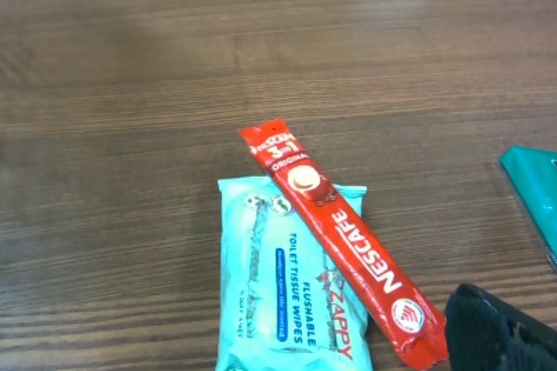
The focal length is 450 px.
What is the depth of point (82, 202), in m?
0.272
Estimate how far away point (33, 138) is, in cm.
30.1
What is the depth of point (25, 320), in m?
0.226
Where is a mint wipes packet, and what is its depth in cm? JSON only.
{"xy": [294, 351], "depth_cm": 18.8}
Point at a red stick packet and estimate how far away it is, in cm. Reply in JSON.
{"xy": [411, 322], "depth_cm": 19.8}
